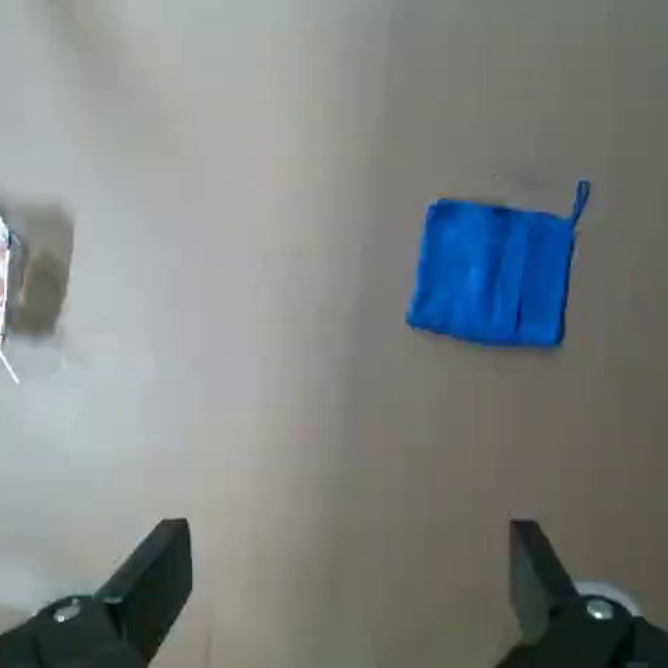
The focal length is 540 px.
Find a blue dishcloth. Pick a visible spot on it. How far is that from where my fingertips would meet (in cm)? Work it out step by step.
Where the fingertips would meet: at (353, 525), depth ≈ 15.6 cm
Blue dishcloth: at (494, 263), depth ≈ 60.2 cm
Ahead = object depth − fingertip depth = 60.2 − 15.6 = 44.6 cm
Right of the fingertips ≈ 13.3 cm
Down from the fingertips ≈ -13.6 cm
Total distance = √(ahead² + right² + down²) = √(44.6² + 13.3² + (-13.6)²) = 48.5 cm
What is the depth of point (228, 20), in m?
0.59
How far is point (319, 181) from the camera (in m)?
0.60
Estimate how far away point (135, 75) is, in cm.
59.8
